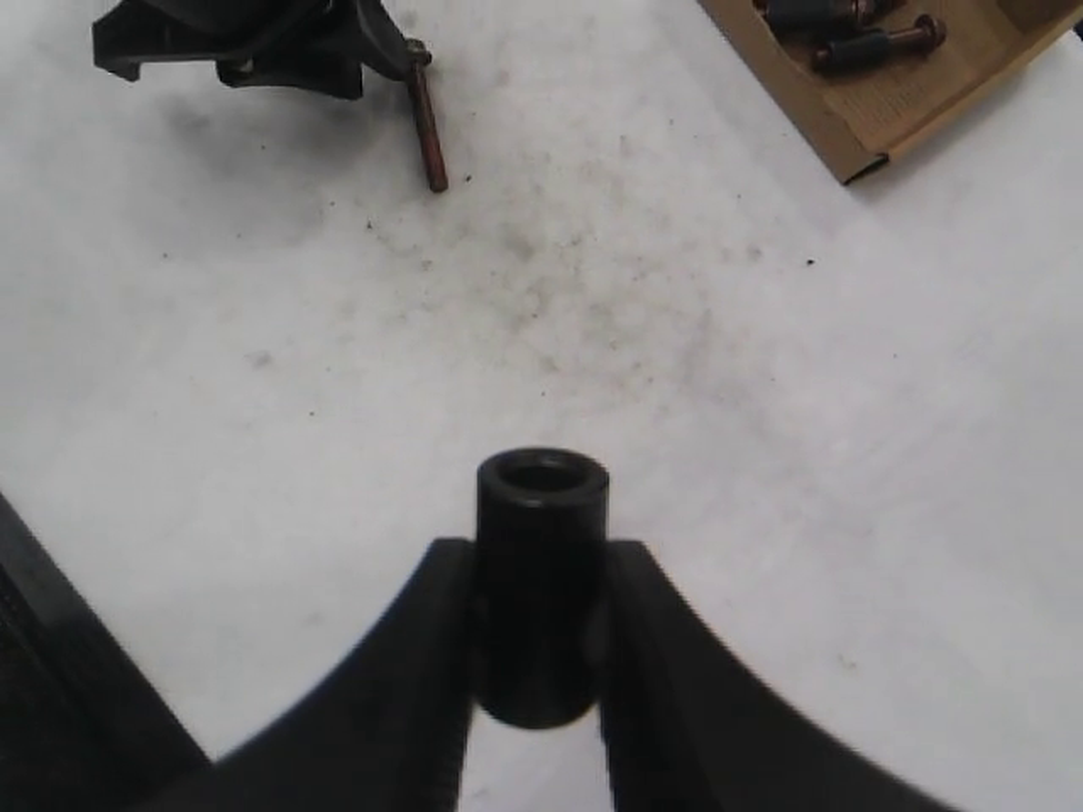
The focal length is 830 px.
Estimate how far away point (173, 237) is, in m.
0.396
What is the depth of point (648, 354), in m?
0.420
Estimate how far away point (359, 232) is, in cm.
40.9
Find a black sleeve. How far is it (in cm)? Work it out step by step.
Pixel: (542, 626)
Edges: (537, 730), (542, 449)
Size in pixels = √((542 - 537)² + (730 - 449)²) = 281 px
Actual size ≈ 3.8 cm
Depth = focal length · actual size / size in pixels = 830 · 3.8 / 281 = 11.2 cm
